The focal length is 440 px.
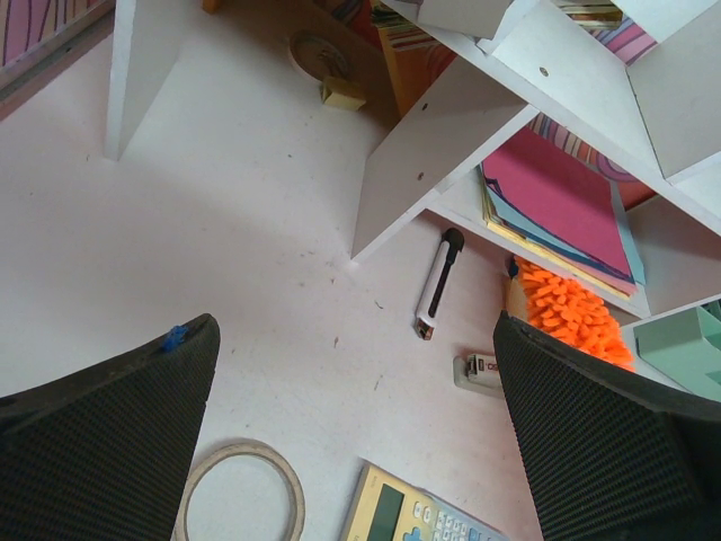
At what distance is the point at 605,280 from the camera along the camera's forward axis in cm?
46.0

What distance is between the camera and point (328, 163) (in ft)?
1.679

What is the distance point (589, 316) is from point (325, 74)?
0.429m

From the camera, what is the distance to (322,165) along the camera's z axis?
50.5cm

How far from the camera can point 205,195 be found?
41.2cm

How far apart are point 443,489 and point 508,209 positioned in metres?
0.266

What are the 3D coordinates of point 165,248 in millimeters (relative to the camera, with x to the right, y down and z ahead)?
(-164, -18, 371)

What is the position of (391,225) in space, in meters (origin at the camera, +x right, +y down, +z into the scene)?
(0.029, -0.041, 0.411)

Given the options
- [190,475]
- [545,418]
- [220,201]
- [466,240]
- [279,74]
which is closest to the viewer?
[545,418]

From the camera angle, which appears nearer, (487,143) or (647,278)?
(487,143)

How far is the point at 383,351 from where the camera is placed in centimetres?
43.9

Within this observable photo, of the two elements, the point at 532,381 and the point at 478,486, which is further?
the point at 478,486

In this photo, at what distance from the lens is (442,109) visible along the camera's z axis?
1.331 ft

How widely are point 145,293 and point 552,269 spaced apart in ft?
1.221

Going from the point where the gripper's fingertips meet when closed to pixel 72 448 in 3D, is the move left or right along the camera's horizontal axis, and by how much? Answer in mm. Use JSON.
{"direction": "left", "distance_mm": 47}

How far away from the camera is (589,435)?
0.087 meters

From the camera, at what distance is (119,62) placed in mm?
291

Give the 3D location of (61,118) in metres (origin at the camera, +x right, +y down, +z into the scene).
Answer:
(-0.254, -0.128, 0.372)

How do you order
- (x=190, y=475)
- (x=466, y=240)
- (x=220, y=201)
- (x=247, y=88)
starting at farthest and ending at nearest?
(x=466, y=240)
(x=247, y=88)
(x=220, y=201)
(x=190, y=475)

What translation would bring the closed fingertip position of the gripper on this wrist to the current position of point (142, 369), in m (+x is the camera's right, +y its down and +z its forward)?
(-0.047, 0.004, -0.052)

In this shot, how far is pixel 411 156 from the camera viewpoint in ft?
1.396

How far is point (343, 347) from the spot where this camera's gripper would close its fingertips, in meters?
0.274

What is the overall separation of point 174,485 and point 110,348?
0.801 ft

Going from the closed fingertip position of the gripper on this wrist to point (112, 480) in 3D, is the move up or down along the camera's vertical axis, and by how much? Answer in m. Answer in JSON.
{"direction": "down", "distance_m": 0.023}

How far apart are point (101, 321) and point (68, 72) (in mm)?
237

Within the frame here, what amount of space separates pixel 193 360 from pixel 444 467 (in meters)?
0.357

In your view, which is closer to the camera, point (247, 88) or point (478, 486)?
point (478, 486)
